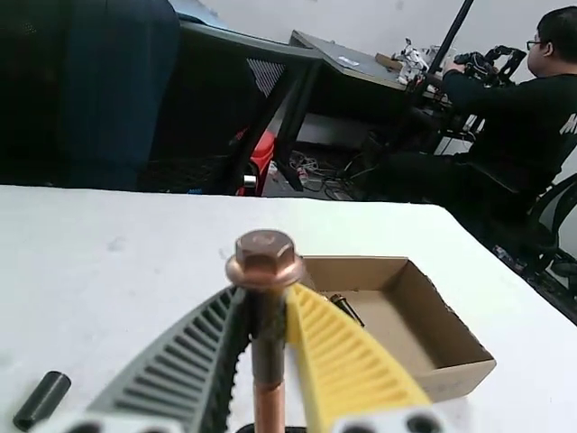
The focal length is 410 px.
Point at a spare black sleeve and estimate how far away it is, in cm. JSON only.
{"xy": [41, 399], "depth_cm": 24.5}
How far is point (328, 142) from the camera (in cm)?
188.7
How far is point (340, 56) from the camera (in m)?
1.595
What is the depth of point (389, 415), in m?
0.074
